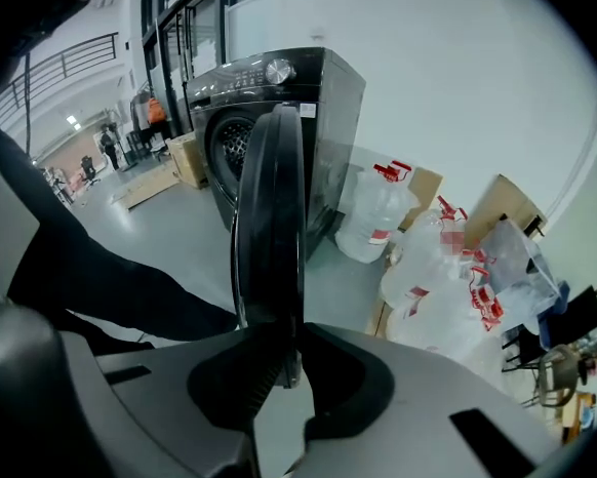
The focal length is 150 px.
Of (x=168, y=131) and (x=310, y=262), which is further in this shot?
(x=168, y=131)

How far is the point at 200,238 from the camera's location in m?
0.955

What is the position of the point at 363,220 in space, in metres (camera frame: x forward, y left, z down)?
(0.720, -0.314, -0.093)

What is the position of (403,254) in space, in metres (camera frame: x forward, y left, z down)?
(0.697, -0.530, 0.076)

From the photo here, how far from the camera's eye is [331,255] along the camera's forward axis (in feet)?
2.942

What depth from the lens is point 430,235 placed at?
1.906ft

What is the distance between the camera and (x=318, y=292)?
756 millimetres

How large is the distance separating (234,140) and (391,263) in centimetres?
109.3

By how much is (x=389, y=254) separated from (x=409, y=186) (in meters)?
0.491

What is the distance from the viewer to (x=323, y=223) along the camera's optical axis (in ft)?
2.691

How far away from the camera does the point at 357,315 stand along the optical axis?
0.691 meters

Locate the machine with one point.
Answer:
(320, 92)

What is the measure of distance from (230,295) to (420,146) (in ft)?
4.624

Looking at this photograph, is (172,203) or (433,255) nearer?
(433,255)

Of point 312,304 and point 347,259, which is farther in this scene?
point 347,259

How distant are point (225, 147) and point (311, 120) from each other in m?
0.446

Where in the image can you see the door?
(270, 206)

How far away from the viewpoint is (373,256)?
83.8 centimetres

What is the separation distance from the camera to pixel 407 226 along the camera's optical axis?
1.065m
